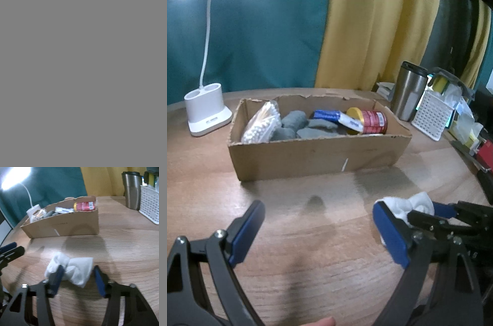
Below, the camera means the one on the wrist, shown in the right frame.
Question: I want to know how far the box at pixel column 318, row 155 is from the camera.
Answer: 17.9 cm.

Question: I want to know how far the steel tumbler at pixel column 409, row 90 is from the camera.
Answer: 34.2 cm.

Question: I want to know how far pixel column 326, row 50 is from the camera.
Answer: 37.7 cm.

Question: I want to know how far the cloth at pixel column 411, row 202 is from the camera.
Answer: 17.5 cm.

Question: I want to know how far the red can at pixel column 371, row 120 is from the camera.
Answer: 25.3 cm.

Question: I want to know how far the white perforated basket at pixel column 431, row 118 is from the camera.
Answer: 34.4 cm.

